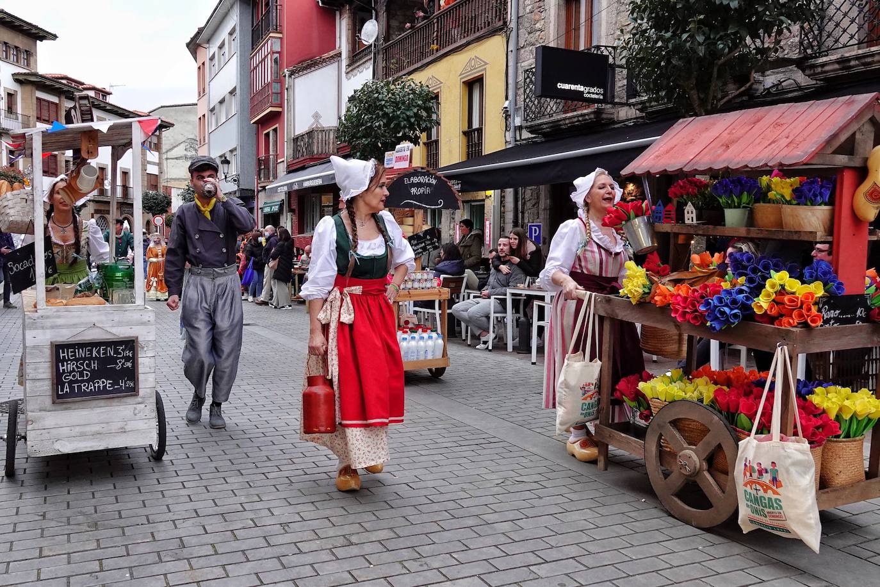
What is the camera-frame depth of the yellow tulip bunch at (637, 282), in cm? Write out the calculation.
Opposite edges: (641, 266), (632, 303)
True size across the view ≈ 20.9 cm
Size in pixels = √((641 - 632)² + (303 - 266)²) = 38 px
Focal length ≈ 780 px
Depth = focal length × true size / size in pixels = 780 × 20.9 / 38 = 429.0 cm
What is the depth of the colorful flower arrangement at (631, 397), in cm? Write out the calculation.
Opposite edges: (644, 370), (644, 423)
True size across the view ≈ 31.5 cm
Size in pixels = 423 - 370 = 53 px
Depth = focal length × true size / size in pixels = 780 × 31.5 / 53 = 463.6 cm
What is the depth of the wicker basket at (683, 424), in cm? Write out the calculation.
Opposite edges: (649, 400), (708, 431)
True size across the view ≈ 34.2 cm
Size in pixels = √((708 - 649)² + (431 - 400)²) = 67 px
Depth = focal length × true size / size in pixels = 780 × 34.2 / 67 = 398.1 cm
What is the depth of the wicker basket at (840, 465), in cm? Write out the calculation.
Opposite edges: (842, 438), (842, 486)
True size across the view ≈ 22.5 cm
Size in pixels = 486 - 438 = 48 px
Depth = focal length × true size / size in pixels = 780 × 22.5 / 48 = 365.6 cm
